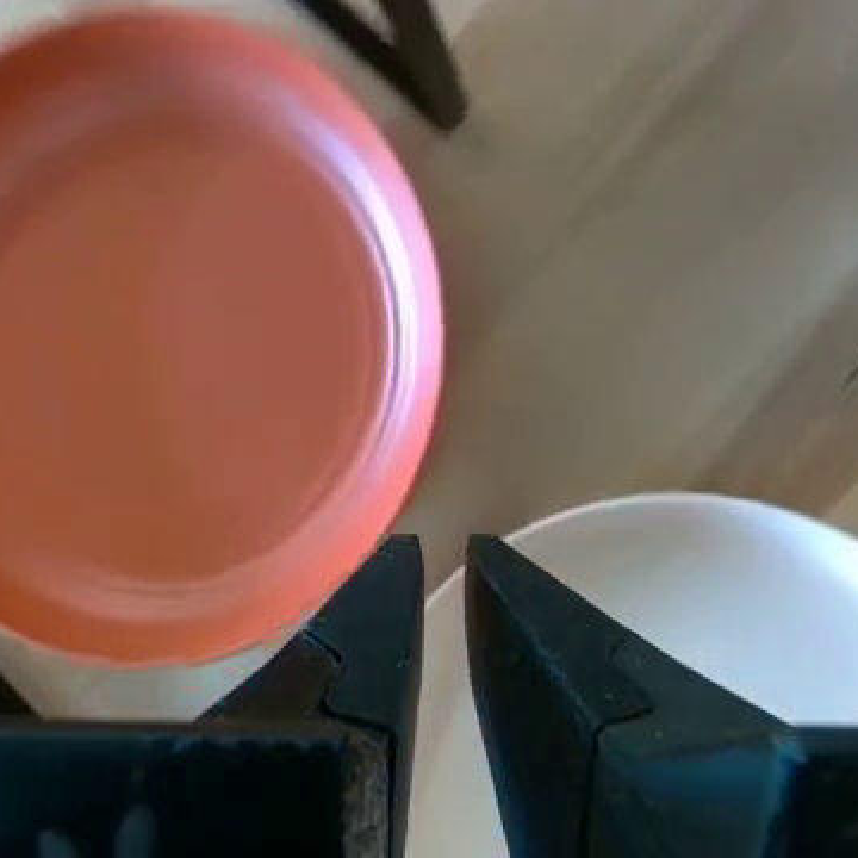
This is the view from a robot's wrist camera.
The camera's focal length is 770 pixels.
To keep a napkin apart from the terracotta plate located at (141, 322), which side of the photo, left or right, should it be placed on?
Answer:
right
If I add a logo on one half, which half keeps it off the part of the cream plate located at (711, 632), right or left?
Answer:
left
Turning the image 90 degrees clockwise, in which half would the cream plate located at (711, 632) land, top or bottom?
Answer:
bottom
